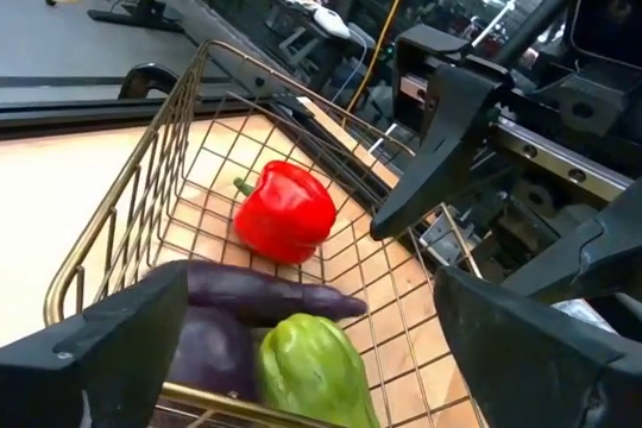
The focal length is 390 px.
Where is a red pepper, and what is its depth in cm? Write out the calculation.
Position in the image: (285, 213)
Edges: (262, 256), (312, 175)
Apparent size = sqrt((312 - 262)^2 + (256 - 175)^2) = 95 px
Physical size ≈ 8.0 cm
Distance from the camera = focal length * physical size / apparent size = 390 * 8.0 / 95 = 32.8 cm
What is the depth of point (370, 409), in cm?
22.0
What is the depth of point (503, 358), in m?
0.083
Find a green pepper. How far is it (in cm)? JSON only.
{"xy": [312, 364], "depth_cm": 21.8}
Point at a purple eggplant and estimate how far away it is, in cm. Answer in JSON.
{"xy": [249, 312], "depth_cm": 23.7}
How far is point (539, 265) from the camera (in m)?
0.133
